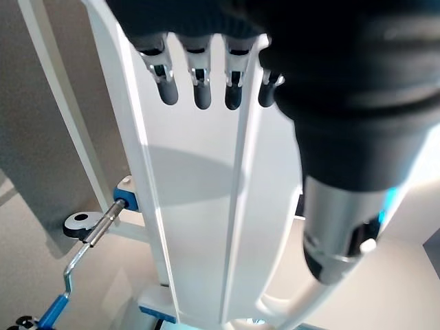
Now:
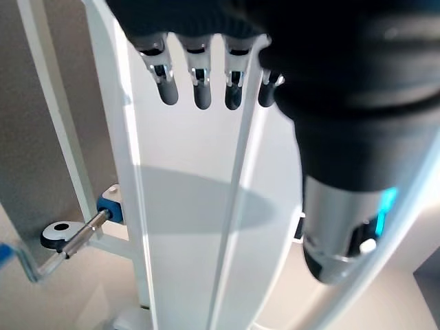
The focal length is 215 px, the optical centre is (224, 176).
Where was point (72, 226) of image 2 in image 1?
[91, 216]
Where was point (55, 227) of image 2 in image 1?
[75, 218]
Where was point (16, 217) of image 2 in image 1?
[39, 211]
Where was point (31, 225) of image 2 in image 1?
[53, 216]
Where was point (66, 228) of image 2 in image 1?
[85, 218]
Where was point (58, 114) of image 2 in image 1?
[68, 111]
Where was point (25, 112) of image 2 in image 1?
[36, 111]
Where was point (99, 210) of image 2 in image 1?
[115, 200]
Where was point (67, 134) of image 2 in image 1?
[77, 130]
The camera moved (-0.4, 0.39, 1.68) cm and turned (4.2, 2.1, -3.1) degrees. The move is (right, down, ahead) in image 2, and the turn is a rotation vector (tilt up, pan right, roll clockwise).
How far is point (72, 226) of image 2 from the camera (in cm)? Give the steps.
Match in image 1: (91, 216)
Lens distortion: small
Without the rotation = (91, 216) rotated by (-4.2, -2.1, 3.1) degrees = (75, 226)
Shift in x = 75 − 72 = 3 px, too small to triangulate
Depth ≈ 62.3 cm
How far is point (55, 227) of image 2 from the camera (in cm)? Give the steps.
Match in image 1: (75, 218)
Lens distortion: small
Without the rotation = (75, 218) rotated by (-4.2, -2.1, 3.1) degrees = (58, 227)
Shift in x = 58 − 55 = 3 px, too small to triangulate
Depth ≈ 61.3 cm
